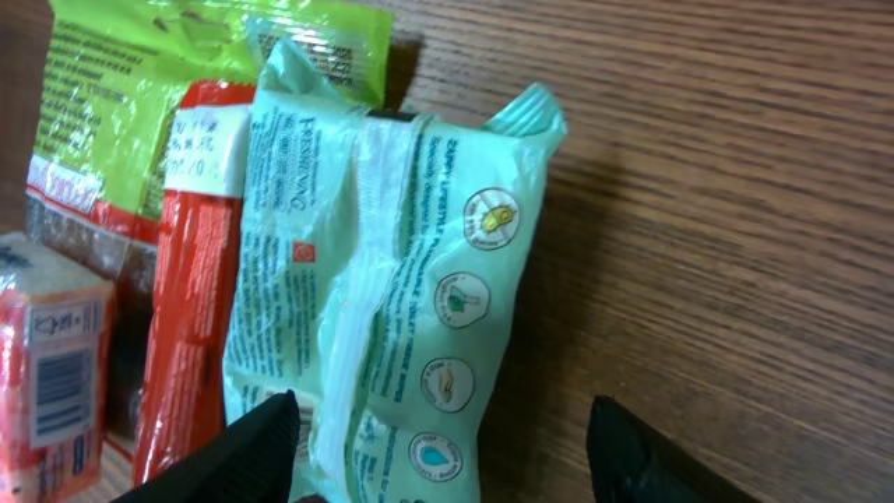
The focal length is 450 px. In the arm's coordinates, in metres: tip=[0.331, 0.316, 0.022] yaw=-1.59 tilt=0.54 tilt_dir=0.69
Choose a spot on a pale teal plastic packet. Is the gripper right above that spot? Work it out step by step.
Pale teal plastic packet: at (405, 252)
Spot straight below the gripper: (447, 410)
Gap right in the image ~ -0.008 m
Gap up in the image ~ 0.034 m
Image right, in the arm's axes = (cos(yaw), sin(yaw)) = (cos(-1.59), sin(-1.59)) = (-0.019, -1.000)
Image up, in the arm's axes = (-sin(yaw), cos(yaw)) = (1.000, -0.019)
Move = gap right * image right + gap up * image up = -0.008 * (-0.019, -1.000) + 0.034 * (1.000, -0.019) = (0.034, 0.007) m
New position = tip + move = (0.331, 0.316) + (0.034, 0.007) = (0.365, 0.323) m
Distance to move = sqrt(0.034**2 + 0.007**2) = 0.035 m
Lined up (within 0.02 m)? 0.035 >= 0.02, so no
